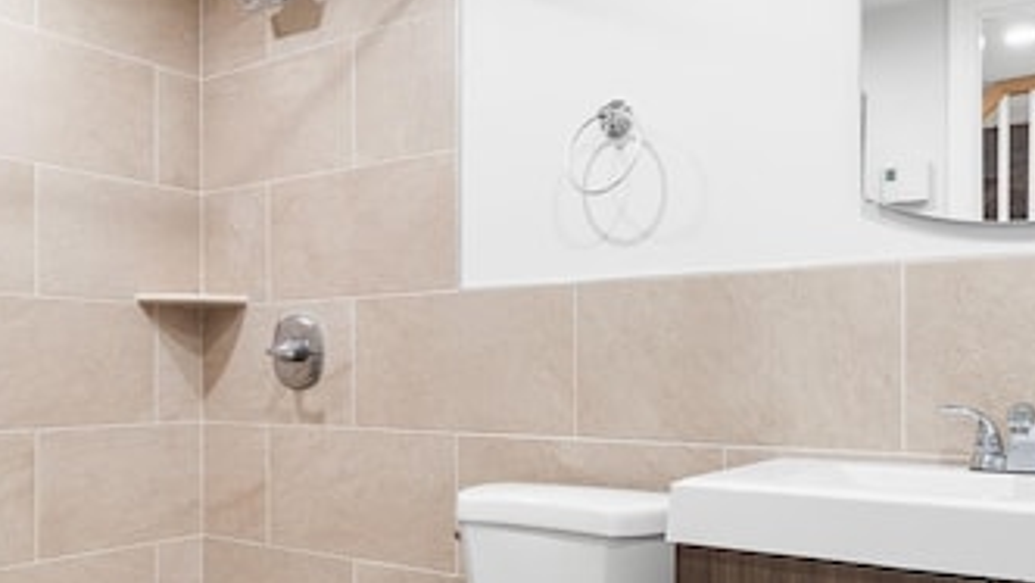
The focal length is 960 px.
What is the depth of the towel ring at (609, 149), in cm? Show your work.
Opposite edges: (569, 182), (660, 154)
Real span ~ 18.5 cm
Apparent span = sqrt((660 - 569)**2 + (182 - 154)**2) = 95 px
Depth = focal length * real span / apparent span = 960 * 18.5 / 95 = 186.9 cm
